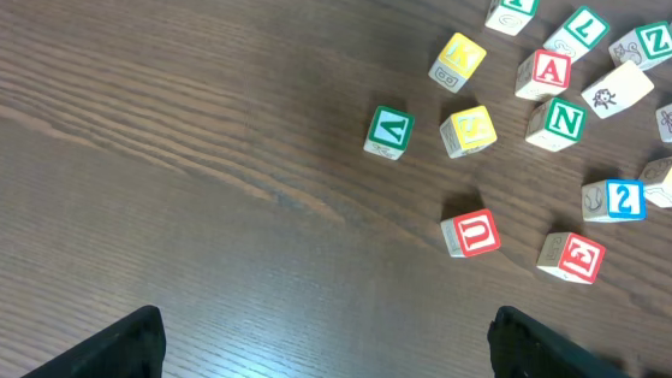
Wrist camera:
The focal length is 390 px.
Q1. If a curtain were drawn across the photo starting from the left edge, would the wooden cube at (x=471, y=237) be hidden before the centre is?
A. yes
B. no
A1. B

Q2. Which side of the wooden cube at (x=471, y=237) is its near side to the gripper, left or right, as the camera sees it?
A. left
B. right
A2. A

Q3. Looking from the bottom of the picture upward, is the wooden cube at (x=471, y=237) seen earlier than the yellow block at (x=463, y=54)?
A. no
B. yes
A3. B

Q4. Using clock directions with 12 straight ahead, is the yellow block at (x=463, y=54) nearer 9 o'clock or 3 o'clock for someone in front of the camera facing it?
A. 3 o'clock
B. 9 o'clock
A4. B

